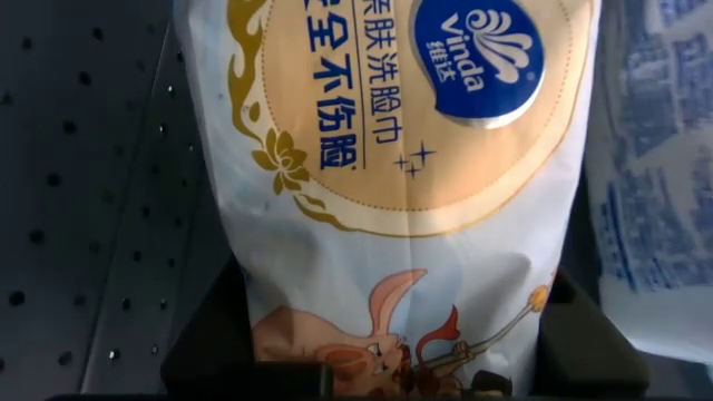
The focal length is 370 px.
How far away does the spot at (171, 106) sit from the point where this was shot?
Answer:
It's roughly 22.8 centimetres from the lens.
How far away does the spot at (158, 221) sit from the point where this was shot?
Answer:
It's roughly 21.8 centimetres from the lens.
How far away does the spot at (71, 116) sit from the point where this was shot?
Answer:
It's roughly 17.6 centimetres from the lens.
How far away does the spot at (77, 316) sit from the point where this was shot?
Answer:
It's roughly 17.5 centimetres from the lens.
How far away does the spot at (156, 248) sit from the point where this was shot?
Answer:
It's roughly 21.5 centimetres from the lens.
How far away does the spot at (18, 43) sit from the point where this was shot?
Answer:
It's roughly 15.7 centimetres from the lens.
